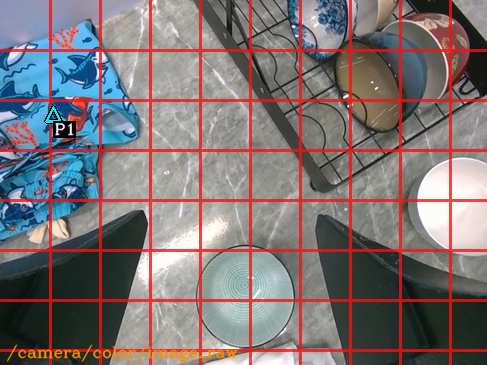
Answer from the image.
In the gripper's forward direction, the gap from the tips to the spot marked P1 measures 0.252 metres.
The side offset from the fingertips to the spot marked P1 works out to 0.261 metres to the left.
